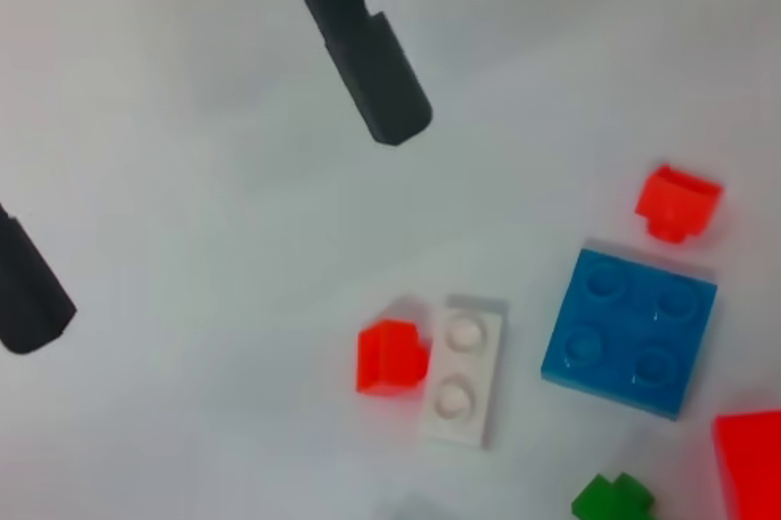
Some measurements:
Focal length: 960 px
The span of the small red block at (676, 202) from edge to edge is 1.6 cm.
